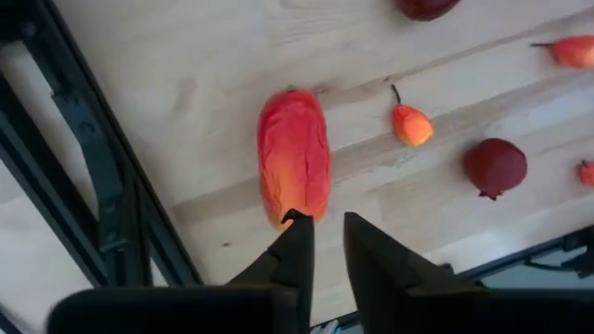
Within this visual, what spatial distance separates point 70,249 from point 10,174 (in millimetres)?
72

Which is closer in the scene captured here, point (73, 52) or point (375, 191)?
point (73, 52)

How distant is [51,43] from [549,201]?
462 mm

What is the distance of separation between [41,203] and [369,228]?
258 mm

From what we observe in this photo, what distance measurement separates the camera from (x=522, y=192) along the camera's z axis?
310mm

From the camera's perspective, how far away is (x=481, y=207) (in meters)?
0.310

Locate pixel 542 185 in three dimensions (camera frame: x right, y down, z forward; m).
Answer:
(0.254, 0.016, 0.310)

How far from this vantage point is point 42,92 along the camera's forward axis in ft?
0.705

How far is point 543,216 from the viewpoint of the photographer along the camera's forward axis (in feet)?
1.067

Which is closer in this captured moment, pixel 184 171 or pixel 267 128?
pixel 267 128

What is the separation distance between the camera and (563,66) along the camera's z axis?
0.874 feet

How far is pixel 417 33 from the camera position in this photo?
241 mm

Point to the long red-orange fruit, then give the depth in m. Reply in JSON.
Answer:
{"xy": [292, 155], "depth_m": 0.210}

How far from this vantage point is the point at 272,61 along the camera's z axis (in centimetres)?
23.5

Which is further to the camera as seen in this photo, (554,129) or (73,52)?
(554,129)

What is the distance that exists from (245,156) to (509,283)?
34.0 centimetres

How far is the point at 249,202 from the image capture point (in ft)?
0.902

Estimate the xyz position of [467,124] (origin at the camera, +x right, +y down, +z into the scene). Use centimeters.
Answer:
(15.5, -4.2, 27.5)
